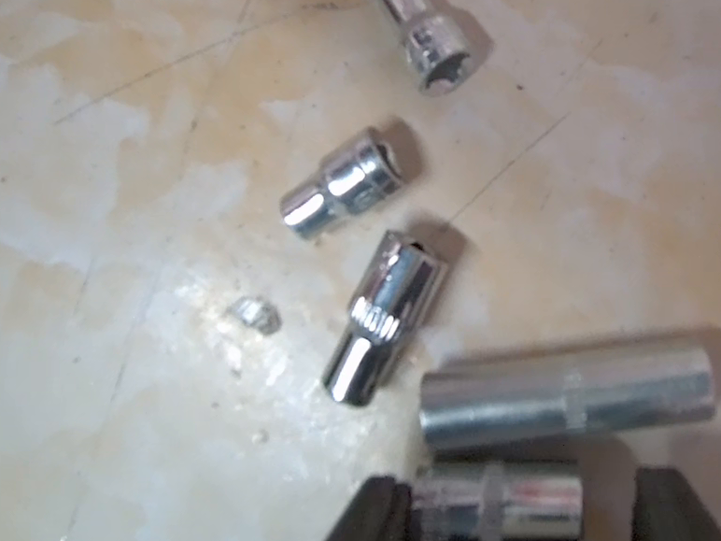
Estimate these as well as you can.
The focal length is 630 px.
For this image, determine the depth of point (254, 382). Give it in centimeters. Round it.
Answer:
It's about 12 centimeters away.
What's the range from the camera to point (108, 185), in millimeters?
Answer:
Looks like 127 millimeters.
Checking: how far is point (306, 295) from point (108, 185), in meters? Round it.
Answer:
The distance is about 0.04 meters.
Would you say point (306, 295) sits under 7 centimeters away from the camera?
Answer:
No
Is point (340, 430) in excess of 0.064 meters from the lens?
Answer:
Yes
